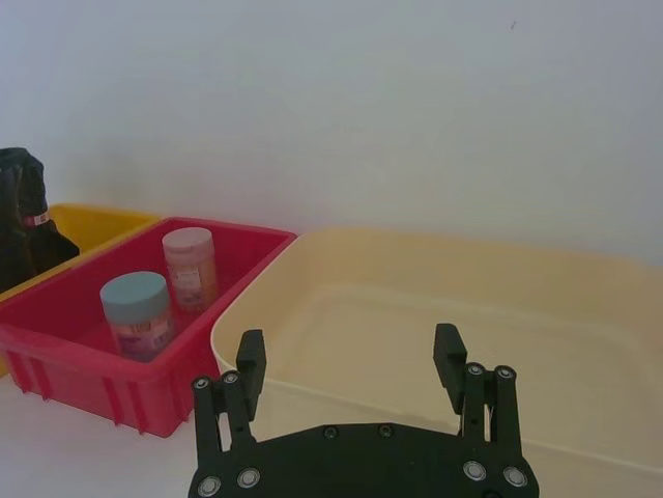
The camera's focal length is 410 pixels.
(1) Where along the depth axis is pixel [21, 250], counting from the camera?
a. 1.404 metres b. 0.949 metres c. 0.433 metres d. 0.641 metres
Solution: c.
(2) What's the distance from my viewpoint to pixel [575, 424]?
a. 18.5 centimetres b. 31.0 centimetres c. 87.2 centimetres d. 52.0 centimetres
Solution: b.
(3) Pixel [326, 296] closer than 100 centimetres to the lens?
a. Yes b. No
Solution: a.
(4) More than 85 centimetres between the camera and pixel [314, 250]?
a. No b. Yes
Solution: a.
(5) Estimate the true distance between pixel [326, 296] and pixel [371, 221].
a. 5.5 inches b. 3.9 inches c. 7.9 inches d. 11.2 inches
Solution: b.
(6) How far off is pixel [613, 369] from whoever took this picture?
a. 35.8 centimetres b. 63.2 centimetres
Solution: a.
